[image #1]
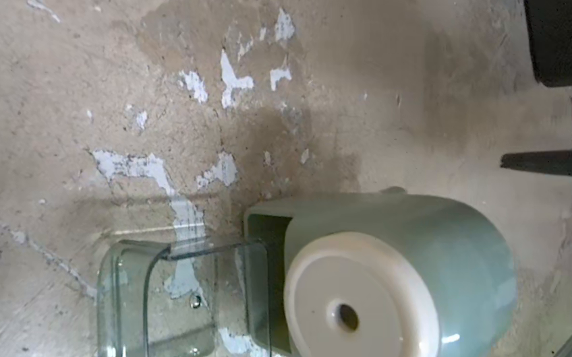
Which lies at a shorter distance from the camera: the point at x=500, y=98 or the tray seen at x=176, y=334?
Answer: The tray seen at x=176, y=334.
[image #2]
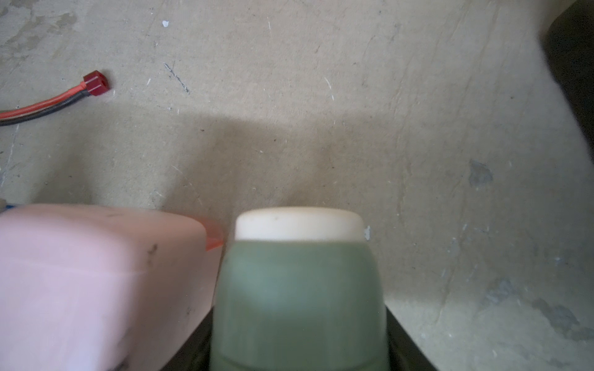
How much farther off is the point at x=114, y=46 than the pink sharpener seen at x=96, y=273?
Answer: ~10.2 centimeters.
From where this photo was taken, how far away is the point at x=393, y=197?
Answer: ~14.0 centimeters.
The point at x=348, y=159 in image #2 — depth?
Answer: ~14.4 centimeters.
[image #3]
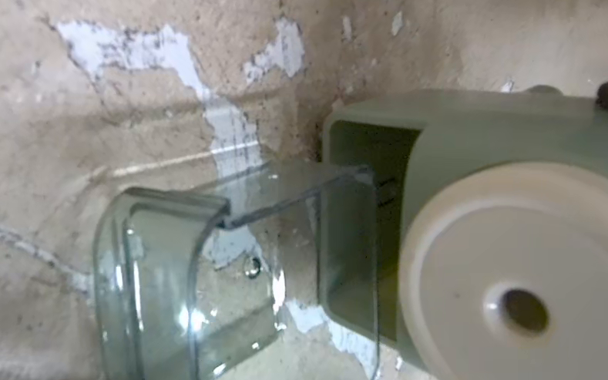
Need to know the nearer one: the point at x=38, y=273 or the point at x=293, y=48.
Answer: The point at x=38, y=273.
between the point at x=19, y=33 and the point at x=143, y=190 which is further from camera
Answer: The point at x=143, y=190.
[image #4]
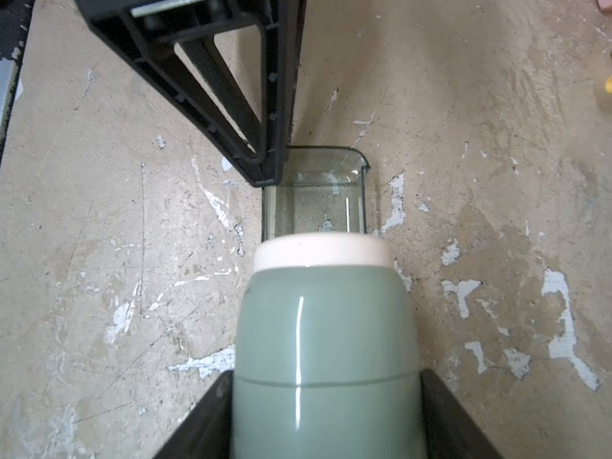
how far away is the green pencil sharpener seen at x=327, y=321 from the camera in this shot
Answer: ~7.3 centimeters.
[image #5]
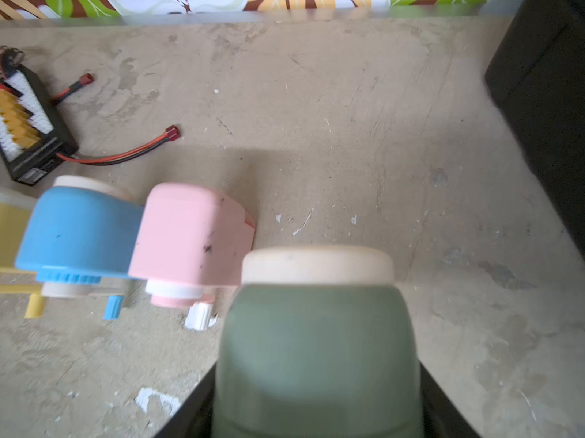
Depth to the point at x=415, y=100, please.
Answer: ~24.0 centimeters.
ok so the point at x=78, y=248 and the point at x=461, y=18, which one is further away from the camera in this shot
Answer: The point at x=461, y=18.
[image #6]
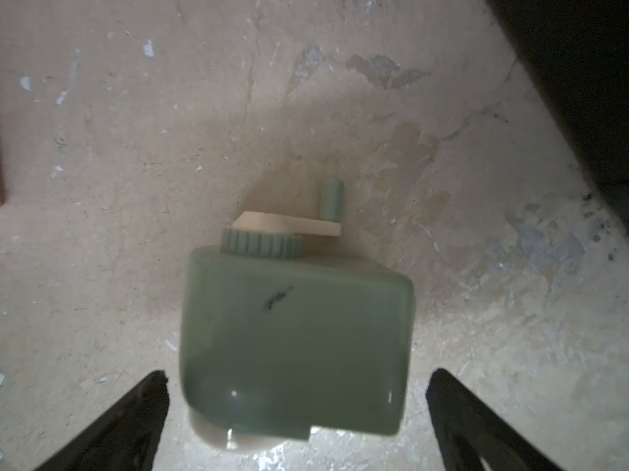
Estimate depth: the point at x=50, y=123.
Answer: ~13.6 centimeters.
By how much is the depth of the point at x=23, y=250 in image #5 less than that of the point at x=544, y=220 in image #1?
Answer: 37.2 centimeters.
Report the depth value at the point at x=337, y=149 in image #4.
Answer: ~17.3 centimeters.
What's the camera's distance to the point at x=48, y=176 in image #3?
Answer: ~8.4 centimeters.
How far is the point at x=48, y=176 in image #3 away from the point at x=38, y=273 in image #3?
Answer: ~1.6 centimeters.
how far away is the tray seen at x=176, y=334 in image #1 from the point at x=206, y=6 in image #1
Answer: ~12.2 centimeters.
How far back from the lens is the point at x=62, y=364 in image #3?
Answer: ~9.1 centimeters.
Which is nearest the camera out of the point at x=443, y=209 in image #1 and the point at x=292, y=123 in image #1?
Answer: The point at x=443, y=209 in image #1.
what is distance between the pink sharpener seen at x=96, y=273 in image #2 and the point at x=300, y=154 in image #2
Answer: ~11.4 centimeters.
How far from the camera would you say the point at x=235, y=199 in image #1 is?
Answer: ~19.3 centimeters.
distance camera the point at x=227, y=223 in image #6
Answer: ~14.1 centimeters.
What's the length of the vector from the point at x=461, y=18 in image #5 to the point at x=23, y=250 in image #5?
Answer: ~43.2 centimeters.
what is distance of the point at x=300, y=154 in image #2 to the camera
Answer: ~14.6 centimeters.
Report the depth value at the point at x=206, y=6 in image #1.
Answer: ~18.1 centimeters.
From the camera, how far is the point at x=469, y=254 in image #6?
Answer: ~14.7 centimeters.
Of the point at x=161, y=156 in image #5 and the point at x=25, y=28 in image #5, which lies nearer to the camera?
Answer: The point at x=161, y=156 in image #5.
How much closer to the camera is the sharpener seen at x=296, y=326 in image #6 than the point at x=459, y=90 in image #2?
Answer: 6.6 centimeters.
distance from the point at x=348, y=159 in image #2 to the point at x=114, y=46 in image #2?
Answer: ~19.7 centimeters.
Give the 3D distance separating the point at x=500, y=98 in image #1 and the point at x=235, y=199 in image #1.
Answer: ~32.8 centimeters.
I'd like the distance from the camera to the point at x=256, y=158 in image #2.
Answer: ~14.6 centimeters.
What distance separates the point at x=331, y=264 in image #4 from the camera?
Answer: ~8.0 centimeters.
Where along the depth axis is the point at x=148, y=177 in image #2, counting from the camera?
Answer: ~14.5 centimeters.
